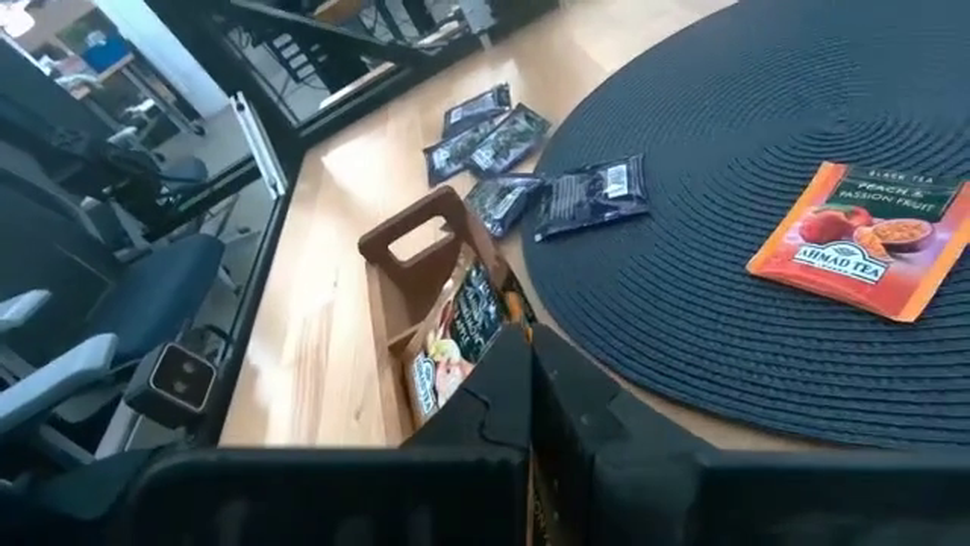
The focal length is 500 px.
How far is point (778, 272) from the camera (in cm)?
22.5
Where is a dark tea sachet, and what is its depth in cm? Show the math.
Pixel: (594, 196)
Endpoints: (541, 209), (646, 182)
Apparent size = sqrt((646 - 541)^2 + (209 - 182)^2) = 108 px
Real size: about 7.1 cm
Distance = focal length * real size / apparent size = 500 * 7.1 / 108 = 32.9 cm
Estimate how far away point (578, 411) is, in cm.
6.9
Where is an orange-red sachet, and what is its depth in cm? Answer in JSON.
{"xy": [867, 241], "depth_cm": 21.4}
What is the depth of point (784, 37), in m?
0.346
